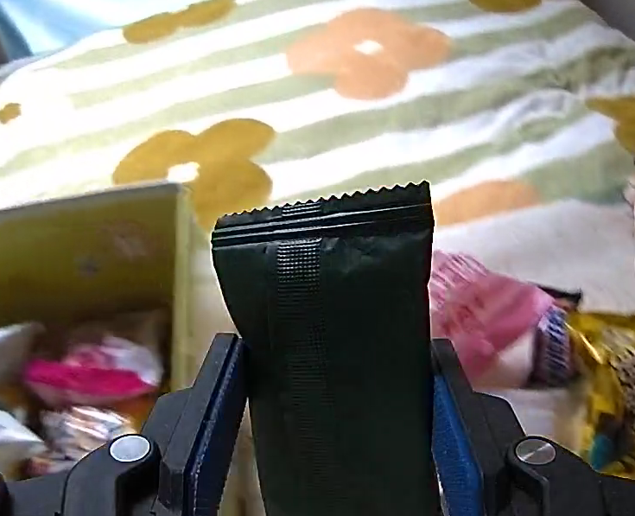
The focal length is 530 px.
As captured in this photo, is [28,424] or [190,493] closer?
[190,493]

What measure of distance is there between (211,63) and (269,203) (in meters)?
0.393

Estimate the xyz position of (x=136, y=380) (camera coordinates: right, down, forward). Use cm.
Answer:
(-10.4, 7.1, 28.9)

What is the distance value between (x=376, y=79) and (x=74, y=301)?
64.3cm

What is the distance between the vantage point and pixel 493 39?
87.5 centimetres

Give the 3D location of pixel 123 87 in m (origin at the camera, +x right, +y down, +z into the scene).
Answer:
(-0.377, -0.321, 0.941)

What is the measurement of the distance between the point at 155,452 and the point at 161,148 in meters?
0.800

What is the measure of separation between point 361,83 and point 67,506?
2.801ft

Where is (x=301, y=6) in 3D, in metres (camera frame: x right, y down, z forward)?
(-0.034, -0.514, 1.009)

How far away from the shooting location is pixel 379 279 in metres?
0.110

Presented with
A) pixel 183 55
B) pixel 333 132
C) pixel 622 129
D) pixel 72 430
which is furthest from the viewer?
pixel 183 55

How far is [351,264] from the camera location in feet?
0.367

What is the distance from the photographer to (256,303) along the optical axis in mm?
118

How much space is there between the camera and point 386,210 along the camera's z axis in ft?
0.360

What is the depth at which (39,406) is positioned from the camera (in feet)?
1.006

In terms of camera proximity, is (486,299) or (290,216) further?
(486,299)

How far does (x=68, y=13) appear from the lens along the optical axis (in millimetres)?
1298

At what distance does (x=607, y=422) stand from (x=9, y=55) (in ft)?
5.395

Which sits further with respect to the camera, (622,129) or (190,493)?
(622,129)

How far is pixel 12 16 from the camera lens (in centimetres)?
126.0

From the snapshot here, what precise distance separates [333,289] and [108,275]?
0.281 meters

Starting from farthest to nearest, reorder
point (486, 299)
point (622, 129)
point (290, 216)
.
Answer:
point (622, 129) → point (486, 299) → point (290, 216)

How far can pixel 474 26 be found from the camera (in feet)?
2.978
